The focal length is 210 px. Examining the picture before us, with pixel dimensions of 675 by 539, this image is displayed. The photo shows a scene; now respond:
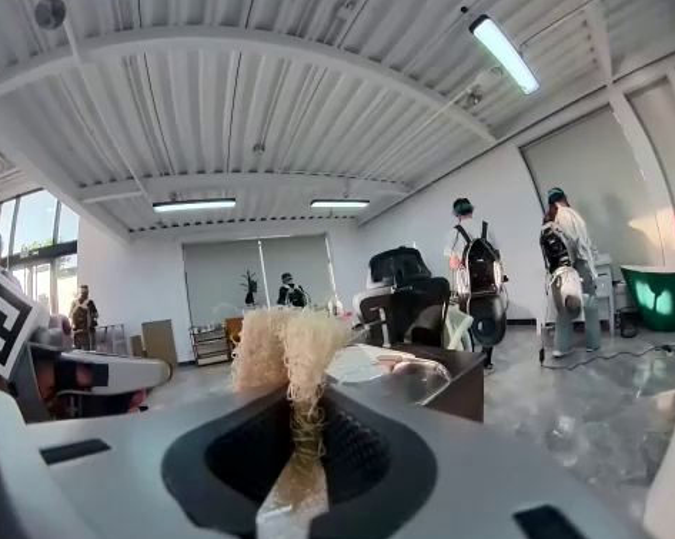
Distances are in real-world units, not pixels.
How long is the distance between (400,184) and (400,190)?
0.128 metres

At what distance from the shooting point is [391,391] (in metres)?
0.498

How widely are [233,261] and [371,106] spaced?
3.764 m

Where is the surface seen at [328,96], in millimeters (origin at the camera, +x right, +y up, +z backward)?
(-45, 1729, -1833)

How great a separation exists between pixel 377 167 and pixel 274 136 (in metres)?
1.828

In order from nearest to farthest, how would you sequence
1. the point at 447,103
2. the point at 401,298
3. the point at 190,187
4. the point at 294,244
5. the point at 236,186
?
the point at 401,298 → the point at 447,103 → the point at 190,187 → the point at 236,186 → the point at 294,244

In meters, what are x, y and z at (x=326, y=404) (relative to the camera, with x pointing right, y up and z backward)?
(-0.004, -0.059, -0.085)

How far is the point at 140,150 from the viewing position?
1662mm

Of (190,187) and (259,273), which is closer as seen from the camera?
(190,187)

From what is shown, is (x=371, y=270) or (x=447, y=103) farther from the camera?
(x=447, y=103)

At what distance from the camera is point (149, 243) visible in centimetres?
345.3

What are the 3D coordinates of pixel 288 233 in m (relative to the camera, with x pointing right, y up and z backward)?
(-1.099, 0.841, -4.796)

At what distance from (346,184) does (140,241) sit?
424.6 centimetres

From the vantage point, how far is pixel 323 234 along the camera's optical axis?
5.137 meters

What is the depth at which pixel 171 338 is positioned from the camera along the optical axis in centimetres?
339.5

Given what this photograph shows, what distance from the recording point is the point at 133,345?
2933 millimetres

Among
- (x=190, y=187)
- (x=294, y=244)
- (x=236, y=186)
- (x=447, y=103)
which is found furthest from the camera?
(x=294, y=244)

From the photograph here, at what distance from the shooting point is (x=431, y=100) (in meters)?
1.828

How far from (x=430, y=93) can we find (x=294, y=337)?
2705 mm

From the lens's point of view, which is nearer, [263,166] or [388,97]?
[388,97]

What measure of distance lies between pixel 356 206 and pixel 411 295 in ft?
10.129

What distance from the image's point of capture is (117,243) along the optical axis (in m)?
3.074

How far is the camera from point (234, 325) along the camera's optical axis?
12.822 ft
